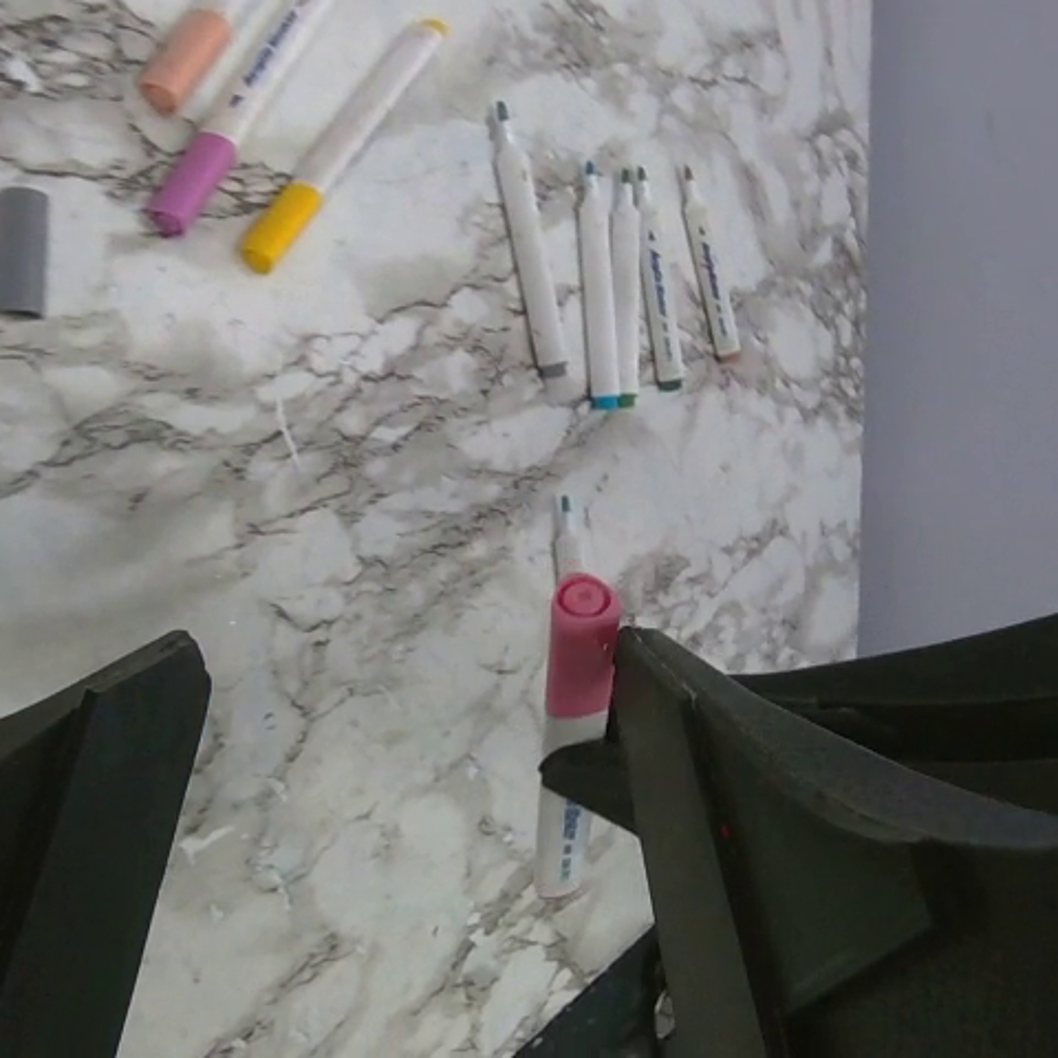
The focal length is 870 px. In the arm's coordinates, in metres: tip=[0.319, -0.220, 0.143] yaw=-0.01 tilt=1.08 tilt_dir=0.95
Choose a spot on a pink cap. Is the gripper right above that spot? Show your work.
Pink cap: at (585, 618)
Spot straight below the gripper: (75, 587)
Offset right in the image ≈ 0.020 m
Offset up in the image ≈ 0.005 m (as if seen from straight overhead; perspective puts the point's pixel below the landing spot)
Image right, in the arm's axes = (cos(yaw), sin(yaw)) = (cos(-0.01), sin(-0.01)) = (1.000, -0.010)
Image up, in the arm's axes = (-sin(yaw), cos(yaw)) = (0.010, 1.000)
Move = offset right · image right + offset up · image up = 0.020 · (1.000, -0.010) + 0.005 · (0.010, 1.000) = (0.020, 0.005) m
New position = tip + move = (0.319, -0.220) + (0.020, 0.005) = (0.339, -0.215) m
Distance to move = √(0.020² + 0.005²) = 0.021 m
Lined up (within 0.02 m)? 0.021 ≥ 0.02, so no
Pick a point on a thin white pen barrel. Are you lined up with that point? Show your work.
Thin white pen barrel: at (596, 221)
Spot straight below the gripper: (75, 587)
Offset right in the image ≈ 0.237 m
Offset up in the image ≈ 0.147 m
Image right, in the arm's axes = (cos(yaw), sin(yaw)) = (cos(-0.01), sin(-0.01)) = (1.000, -0.010)
Image up, in the arm's axes = (-sin(yaw), cos(yaw)) = (0.010, 1.000)
Move = offset right · image right + offset up · image up = 0.237 · (1.000, -0.010) + 0.147 · (0.010, 1.000) = (0.238, 0.145) m
New position = tip + move = (0.319, -0.220) + (0.238, 0.145) = (0.557, -0.075) m
Distance to move = √(0.238² + 0.145²) = 0.279 m
Lined up (within 0.02 m)? 0.279 ≥ 0.02, so no
